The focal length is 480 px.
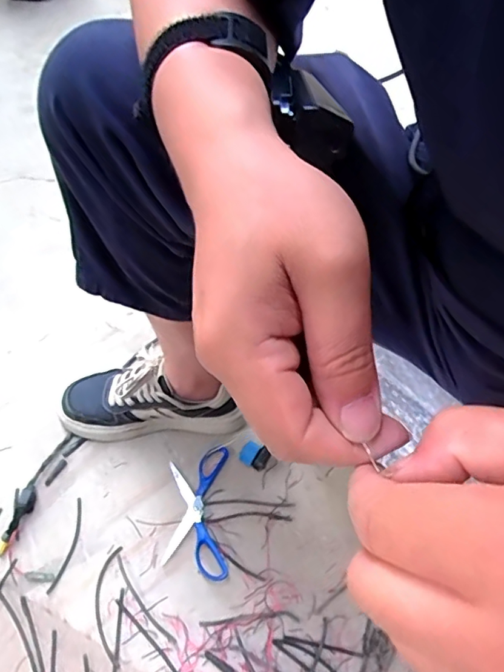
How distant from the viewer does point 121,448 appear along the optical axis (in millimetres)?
697

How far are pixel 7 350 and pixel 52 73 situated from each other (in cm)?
56.7

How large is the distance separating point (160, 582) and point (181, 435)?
19.4 centimetres

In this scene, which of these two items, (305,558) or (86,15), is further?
(86,15)

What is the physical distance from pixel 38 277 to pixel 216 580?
2.020 feet

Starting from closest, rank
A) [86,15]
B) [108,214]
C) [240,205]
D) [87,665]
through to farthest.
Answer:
[240,205], [108,214], [87,665], [86,15]

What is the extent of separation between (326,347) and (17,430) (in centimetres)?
68.4

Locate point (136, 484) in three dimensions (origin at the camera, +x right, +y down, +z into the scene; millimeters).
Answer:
(-159, 205, 669)

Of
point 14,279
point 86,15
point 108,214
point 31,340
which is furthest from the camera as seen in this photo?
point 86,15

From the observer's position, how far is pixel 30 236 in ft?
3.167

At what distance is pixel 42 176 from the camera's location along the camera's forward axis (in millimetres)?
1070

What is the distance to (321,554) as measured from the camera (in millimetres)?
622

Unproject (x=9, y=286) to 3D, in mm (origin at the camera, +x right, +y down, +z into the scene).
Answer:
(-441, -91, 884)

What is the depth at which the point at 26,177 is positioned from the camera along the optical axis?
1.083 m

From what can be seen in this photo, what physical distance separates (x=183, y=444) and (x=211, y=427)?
1.84 inches

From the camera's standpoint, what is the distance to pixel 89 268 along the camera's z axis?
0.471 meters

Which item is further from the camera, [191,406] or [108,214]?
[191,406]

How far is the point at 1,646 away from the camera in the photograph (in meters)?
0.560

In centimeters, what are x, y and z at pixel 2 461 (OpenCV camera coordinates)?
(-35.4, 17.9, 68.9)

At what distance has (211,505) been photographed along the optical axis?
652 mm

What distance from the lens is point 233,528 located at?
636 mm

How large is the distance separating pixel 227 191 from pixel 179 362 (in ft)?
1.372

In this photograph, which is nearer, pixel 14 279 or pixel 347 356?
pixel 347 356
